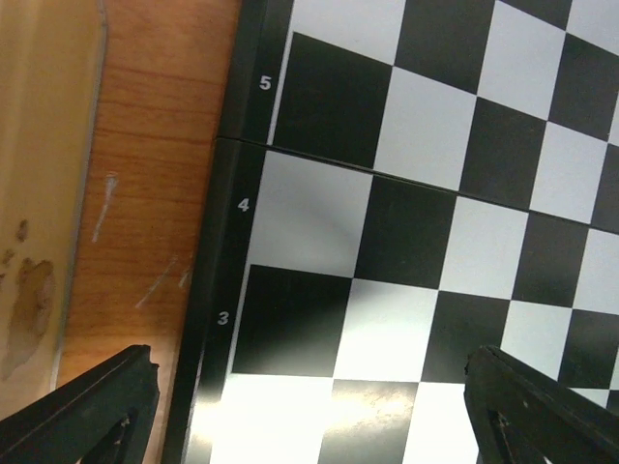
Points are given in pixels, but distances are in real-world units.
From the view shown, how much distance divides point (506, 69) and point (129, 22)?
0.390 ft

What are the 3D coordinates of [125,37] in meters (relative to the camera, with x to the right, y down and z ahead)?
(-0.051, -0.055, 0.105)

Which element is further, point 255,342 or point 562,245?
point 562,245

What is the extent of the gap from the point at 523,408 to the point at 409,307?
51 mm

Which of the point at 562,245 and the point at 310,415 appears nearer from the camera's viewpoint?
the point at 310,415

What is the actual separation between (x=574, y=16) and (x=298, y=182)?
118 millimetres

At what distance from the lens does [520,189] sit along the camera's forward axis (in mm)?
132

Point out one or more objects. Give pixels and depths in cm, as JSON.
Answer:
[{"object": "board", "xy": [416, 193], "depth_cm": 12.0}]

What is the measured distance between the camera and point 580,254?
5.66 inches

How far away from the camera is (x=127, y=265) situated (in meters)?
0.111

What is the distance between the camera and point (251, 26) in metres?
0.104

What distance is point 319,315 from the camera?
0.113 metres

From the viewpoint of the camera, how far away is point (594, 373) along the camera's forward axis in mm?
152

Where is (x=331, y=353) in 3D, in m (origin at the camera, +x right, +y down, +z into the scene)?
(0.008, 0.037, 0.116)

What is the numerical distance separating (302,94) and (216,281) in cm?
5.7

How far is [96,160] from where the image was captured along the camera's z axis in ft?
0.348

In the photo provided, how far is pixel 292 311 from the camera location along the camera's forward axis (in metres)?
0.111
